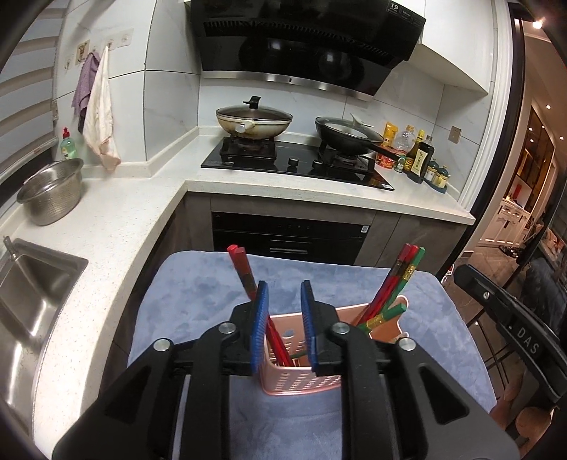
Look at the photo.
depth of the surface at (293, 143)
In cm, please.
Approximately 108.0 cm.
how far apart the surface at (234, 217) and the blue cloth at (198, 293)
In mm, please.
I'd say 392 mm.
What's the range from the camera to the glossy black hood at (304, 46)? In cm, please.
Its depth is about 70.1 cm.
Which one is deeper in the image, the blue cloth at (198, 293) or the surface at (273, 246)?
I think the surface at (273, 246).
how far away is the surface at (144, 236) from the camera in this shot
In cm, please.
39.8 cm, roughly.
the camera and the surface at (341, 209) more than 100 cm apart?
No.
